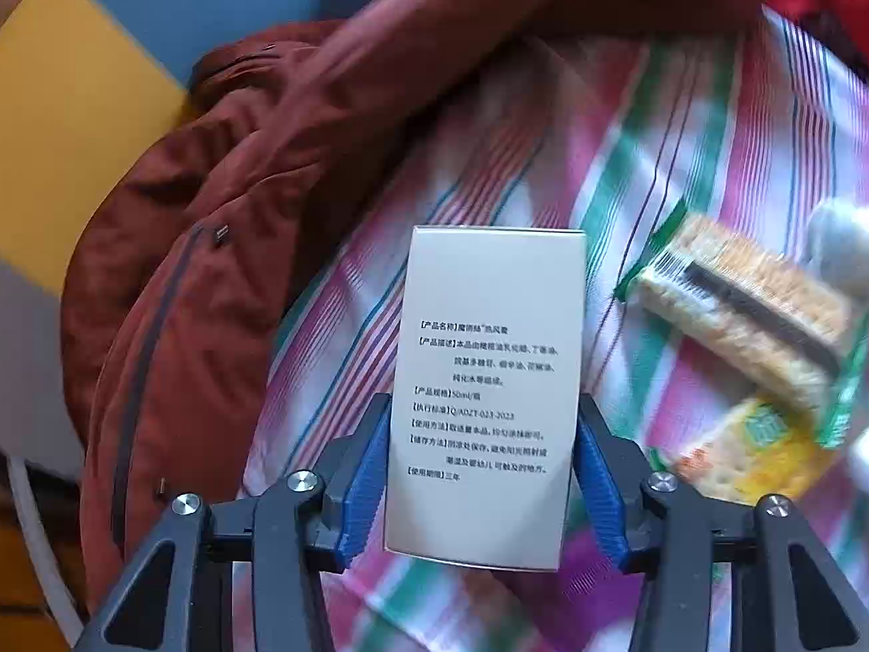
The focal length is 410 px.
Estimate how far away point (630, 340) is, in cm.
15.9
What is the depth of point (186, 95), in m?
0.437
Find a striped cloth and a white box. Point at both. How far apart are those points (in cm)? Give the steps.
Striped cloth: pixel (591, 136), depth ≈ 19.3 cm
White box: pixel (481, 439), depth ≈ 10.3 cm
Gap across the image ≈ 13.1 cm
Depth gap = 19.3 - 10.3 = 9.0 cm
Total distance = √(gap across the image² + depth gap²) = √(13.1² + 9.0²) = 15.9 cm
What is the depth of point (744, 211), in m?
0.171
